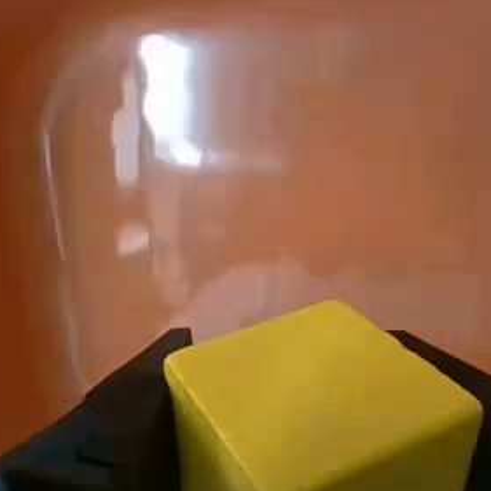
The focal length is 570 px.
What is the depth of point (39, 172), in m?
0.189
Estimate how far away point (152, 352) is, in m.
0.092
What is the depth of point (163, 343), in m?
0.097
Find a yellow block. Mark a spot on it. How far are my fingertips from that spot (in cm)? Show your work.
Where the fingertips would meet: pixel (283, 357), depth ≈ 11.0 cm
Yellow block: pixel (317, 434), depth ≈ 6.5 cm
Forward = object depth - fingertip depth = 6.5 - 11.0 = -4.5 cm
Right of the fingertips ≈ 0.0 cm
Down from the fingertips ≈ 0.1 cm
Straight-line distance = √(forward² + right² + down²) = √((-4.5)² + 0.0² + 0.1²) = 4.5 cm
